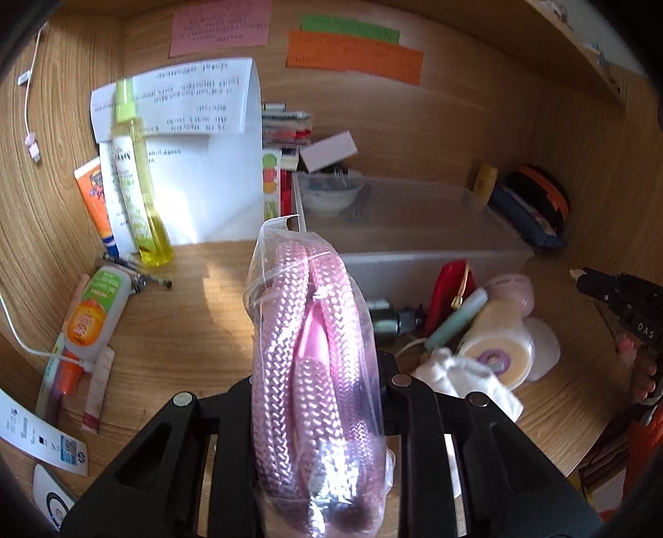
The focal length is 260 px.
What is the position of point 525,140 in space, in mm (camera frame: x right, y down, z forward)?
(431, -282, 390)

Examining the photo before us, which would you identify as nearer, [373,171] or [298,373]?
[298,373]

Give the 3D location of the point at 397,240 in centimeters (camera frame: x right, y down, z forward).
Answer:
(8.9, -3.6, 33.4)

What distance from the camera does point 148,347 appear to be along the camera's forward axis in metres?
0.178

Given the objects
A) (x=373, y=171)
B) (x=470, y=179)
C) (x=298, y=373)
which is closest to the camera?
(x=298, y=373)

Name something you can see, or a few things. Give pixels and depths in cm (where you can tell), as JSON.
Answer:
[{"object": "red pouch", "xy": [449, 289], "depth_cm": 19.0}, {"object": "round cream tin", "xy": [495, 352], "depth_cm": 15.6}, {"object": "tall yellow spray bottle", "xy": [140, 186], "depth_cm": 19.7}, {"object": "orange tube", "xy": [97, 198]}, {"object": "small pale bowl", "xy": [329, 194], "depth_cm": 31.4}, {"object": "white cloth", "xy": [463, 380], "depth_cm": 13.6}]

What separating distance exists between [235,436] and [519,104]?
2.063 ft

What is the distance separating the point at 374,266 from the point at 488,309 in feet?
0.369

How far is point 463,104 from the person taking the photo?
342mm

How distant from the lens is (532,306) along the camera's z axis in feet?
0.649

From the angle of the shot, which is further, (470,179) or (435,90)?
(470,179)

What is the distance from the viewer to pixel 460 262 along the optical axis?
0.624 ft

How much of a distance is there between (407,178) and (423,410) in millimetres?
436

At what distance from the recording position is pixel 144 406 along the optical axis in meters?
0.138

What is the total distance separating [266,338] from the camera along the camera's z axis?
74 mm

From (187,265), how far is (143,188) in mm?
105

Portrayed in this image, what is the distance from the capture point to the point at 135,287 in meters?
0.219

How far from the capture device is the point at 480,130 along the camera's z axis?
0.377 metres
